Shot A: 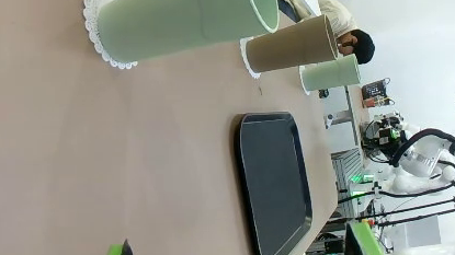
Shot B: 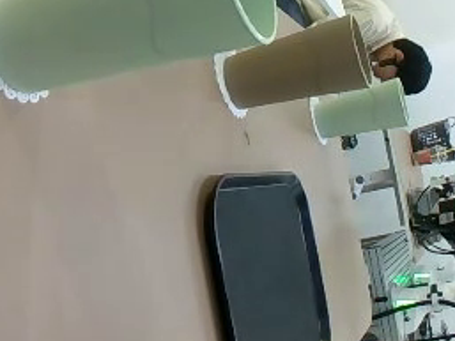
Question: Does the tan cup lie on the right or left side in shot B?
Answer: right

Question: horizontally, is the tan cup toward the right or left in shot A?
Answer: right

